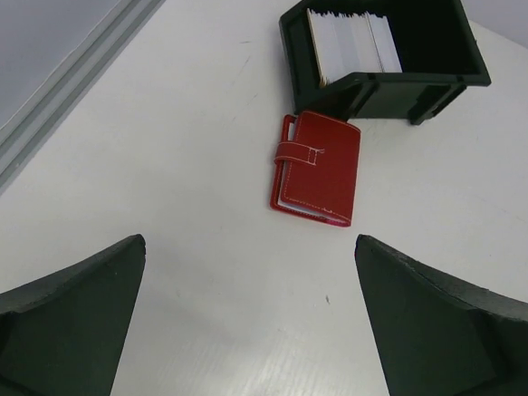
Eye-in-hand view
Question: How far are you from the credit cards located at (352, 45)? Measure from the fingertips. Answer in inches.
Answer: Approx. 10.8 inches

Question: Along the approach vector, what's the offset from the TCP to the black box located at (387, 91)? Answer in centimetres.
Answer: Approx. 20.4 centimetres

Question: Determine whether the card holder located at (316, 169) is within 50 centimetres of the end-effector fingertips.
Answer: Yes

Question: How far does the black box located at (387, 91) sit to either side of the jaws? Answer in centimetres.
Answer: 12.7 centimetres right

